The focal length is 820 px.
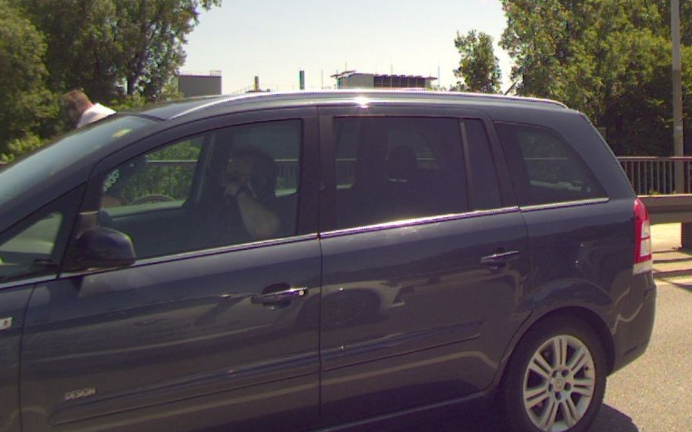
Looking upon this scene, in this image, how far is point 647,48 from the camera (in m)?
42.3

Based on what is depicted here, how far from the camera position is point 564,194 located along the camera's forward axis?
3.77 metres

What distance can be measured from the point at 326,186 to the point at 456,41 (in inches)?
1698

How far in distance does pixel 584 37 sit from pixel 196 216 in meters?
43.3

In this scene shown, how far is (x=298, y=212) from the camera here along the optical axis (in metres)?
4.35

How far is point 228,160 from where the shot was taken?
3.20 metres

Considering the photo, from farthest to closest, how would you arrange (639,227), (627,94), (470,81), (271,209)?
(627,94) → (470,81) → (271,209) → (639,227)

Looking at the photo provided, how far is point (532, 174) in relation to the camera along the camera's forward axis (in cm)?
379

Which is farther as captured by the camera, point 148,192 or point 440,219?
point 440,219

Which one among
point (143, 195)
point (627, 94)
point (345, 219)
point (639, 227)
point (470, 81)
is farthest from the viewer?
point (627, 94)

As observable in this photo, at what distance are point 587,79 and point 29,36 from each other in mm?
51480

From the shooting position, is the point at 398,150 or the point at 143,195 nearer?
the point at 143,195

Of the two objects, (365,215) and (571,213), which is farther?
(571,213)

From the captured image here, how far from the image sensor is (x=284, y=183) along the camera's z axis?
183 inches

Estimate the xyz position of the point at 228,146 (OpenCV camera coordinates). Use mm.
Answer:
(-442, -258, 3195)

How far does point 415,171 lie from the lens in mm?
3414

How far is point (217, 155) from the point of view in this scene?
320 cm

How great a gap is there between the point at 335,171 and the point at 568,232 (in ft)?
3.65

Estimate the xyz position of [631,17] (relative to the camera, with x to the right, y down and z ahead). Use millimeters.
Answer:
(18048, -12017, 49373)

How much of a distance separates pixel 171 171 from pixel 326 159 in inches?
31.9

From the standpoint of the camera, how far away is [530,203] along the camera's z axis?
3643mm

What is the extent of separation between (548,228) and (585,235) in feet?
0.82

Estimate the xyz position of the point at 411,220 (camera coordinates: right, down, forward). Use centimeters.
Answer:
(29, 2, 350)
